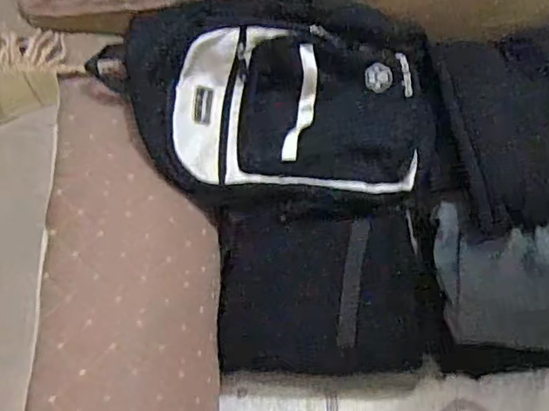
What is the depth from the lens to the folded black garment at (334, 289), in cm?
84.5
